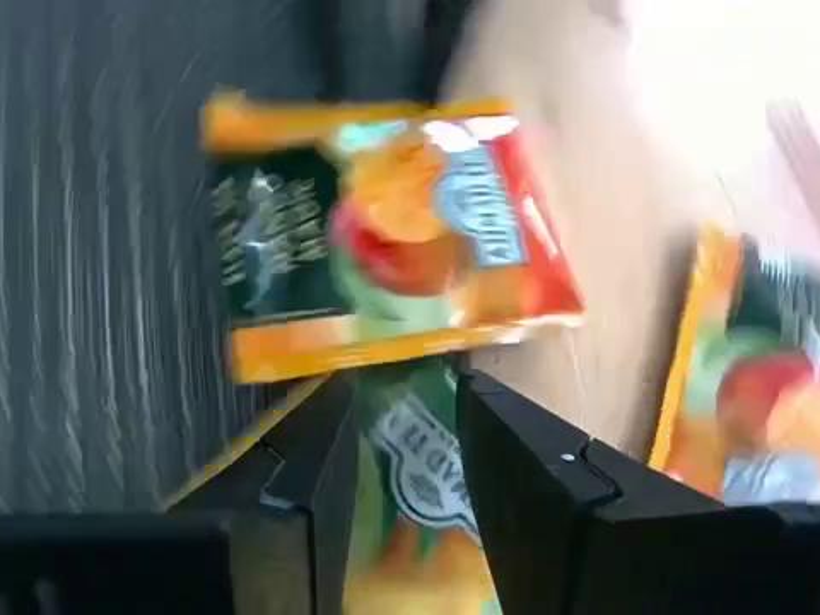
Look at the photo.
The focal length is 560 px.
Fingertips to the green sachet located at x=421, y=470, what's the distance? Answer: 0.016 m.
